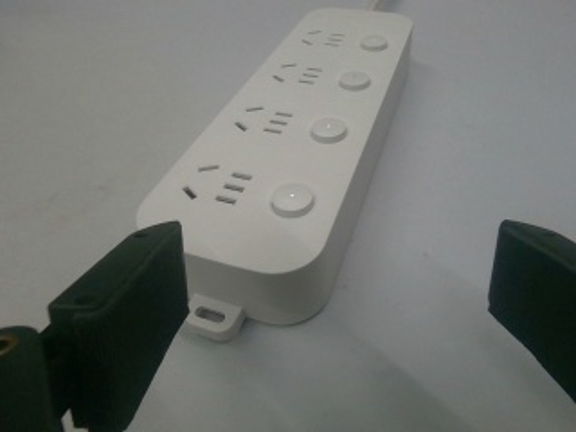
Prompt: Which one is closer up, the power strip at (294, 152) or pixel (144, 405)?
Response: pixel (144, 405)

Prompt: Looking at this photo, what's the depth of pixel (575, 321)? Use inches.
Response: about 2.8 in

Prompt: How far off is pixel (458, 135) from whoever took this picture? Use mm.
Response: about 205 mm

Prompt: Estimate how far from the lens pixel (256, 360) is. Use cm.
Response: about 12.9 cm

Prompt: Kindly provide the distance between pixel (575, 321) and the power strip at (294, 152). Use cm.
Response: about 10.5 cm

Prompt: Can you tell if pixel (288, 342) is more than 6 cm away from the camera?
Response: yes

